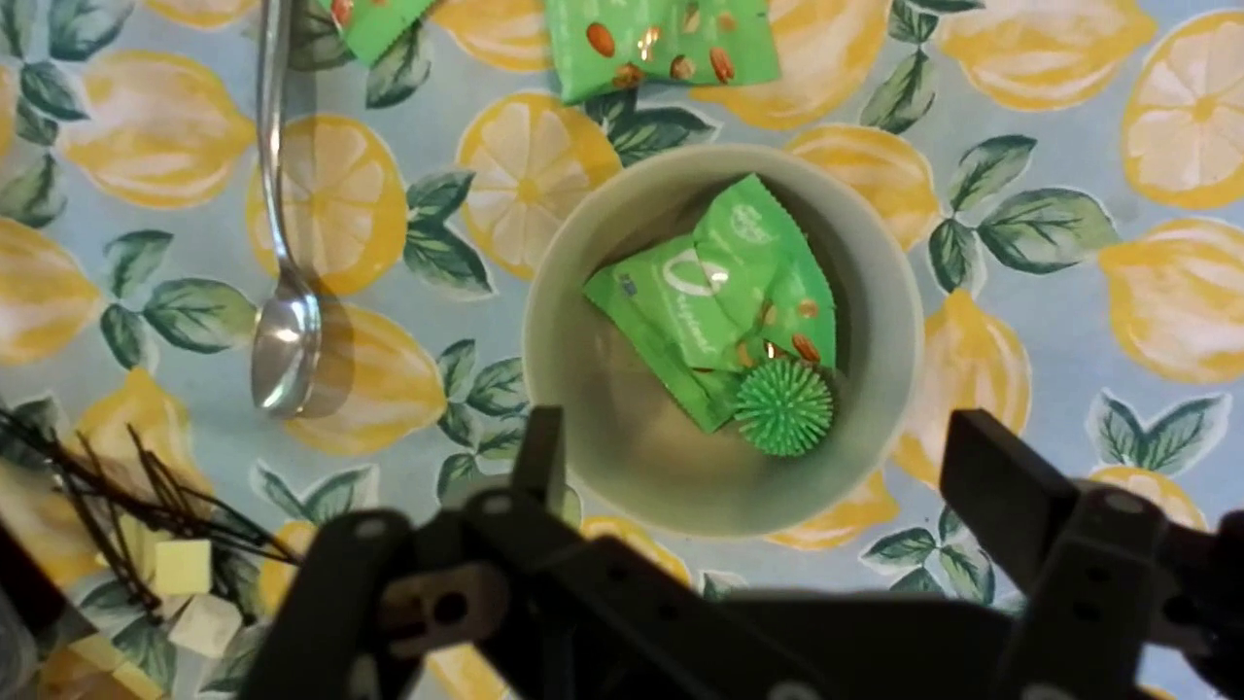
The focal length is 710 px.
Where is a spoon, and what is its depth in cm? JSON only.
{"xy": [284, 354], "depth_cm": 31.1}
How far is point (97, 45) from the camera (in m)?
0.31
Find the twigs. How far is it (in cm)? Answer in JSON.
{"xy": [160, 510], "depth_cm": 34.1}
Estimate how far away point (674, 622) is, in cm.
8.3
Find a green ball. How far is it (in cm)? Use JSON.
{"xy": [783, 407], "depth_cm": 28.0}
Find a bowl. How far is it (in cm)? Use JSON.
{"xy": [573, 369], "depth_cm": 29.4}
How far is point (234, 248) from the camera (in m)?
0.33
